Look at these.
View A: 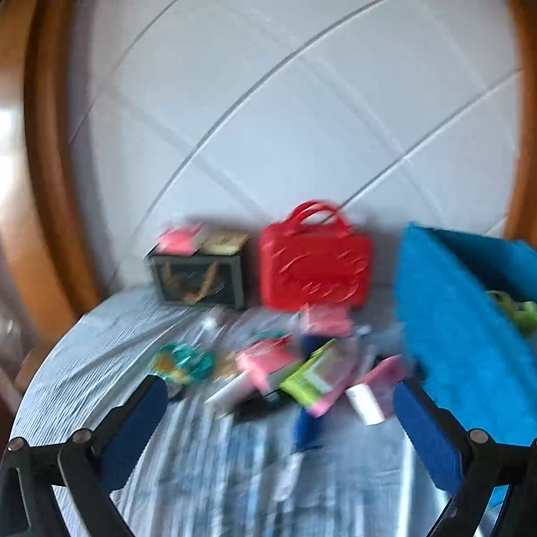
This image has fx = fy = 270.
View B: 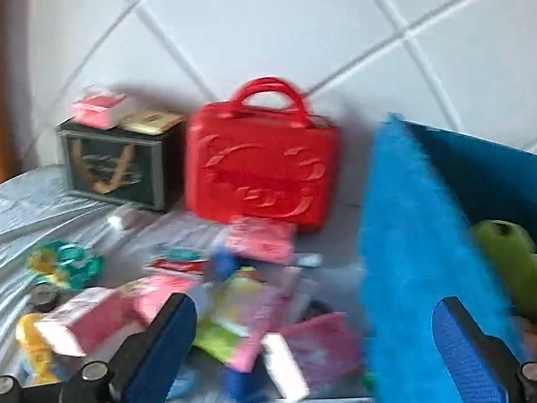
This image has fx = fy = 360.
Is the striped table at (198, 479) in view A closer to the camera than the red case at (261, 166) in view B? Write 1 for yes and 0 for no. 1
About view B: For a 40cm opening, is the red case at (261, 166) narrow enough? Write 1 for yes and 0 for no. 1
